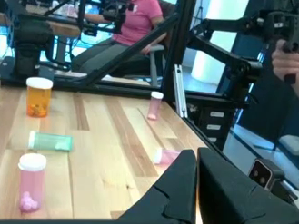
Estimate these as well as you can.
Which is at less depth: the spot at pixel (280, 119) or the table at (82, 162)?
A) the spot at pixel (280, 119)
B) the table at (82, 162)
B
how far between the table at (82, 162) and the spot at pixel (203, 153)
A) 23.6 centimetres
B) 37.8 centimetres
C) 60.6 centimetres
B
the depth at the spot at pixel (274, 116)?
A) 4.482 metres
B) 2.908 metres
B
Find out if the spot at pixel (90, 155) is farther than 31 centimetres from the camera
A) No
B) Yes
B
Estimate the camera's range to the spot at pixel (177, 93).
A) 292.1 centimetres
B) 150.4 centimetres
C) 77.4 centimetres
C
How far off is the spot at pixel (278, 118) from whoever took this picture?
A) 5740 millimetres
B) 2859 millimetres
B
